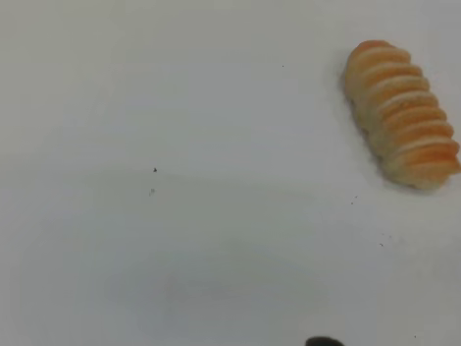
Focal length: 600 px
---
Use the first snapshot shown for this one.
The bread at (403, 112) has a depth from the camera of 0.489 metres.
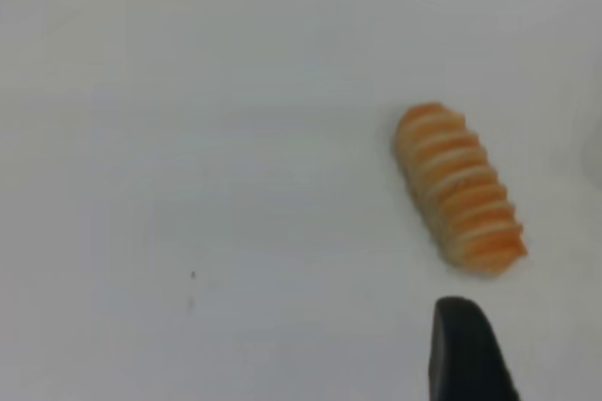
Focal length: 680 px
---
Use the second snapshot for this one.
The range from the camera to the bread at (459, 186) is 0.505 metres.
